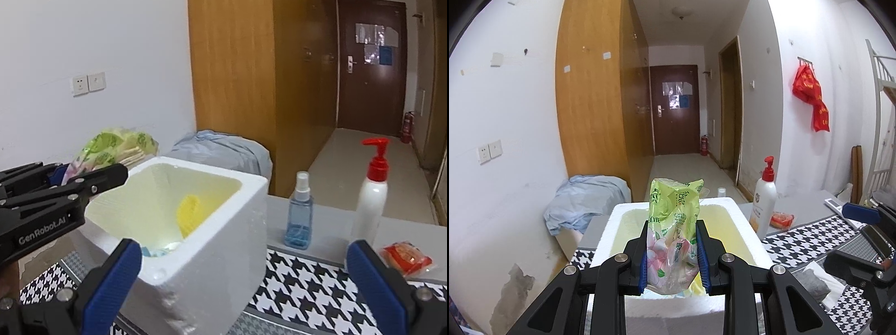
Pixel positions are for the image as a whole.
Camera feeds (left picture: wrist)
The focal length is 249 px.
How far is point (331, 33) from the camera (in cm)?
265.1
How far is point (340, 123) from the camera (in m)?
3.588
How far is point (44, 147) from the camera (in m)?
0.803
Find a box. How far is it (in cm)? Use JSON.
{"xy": [203, 279], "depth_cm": 18.5}
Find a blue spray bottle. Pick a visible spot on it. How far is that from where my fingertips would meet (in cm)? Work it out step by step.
Where the fingertips would meet: at (245, 238), depth ~ 12.9 cm
Blue spray bottle: at (299, 214), depth ~ 36.7 cm
Forward = object depth - fingertip depth = 36.7 - 12.9 = 23.8 cm
Right of the fingertips ~ 8.3 cm
Down from the fingertips ~ 3.2 cm
Straight-line distance = sqrt(forward**2 + right**2 + down**2) = sqrt(23.8**2 + 8.3**2 + 3.2**2) = 25.4 cm
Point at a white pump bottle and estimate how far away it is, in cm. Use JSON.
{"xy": [371, 198], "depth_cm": 27.8}
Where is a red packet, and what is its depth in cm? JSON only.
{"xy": [407, 257], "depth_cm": 30.6}
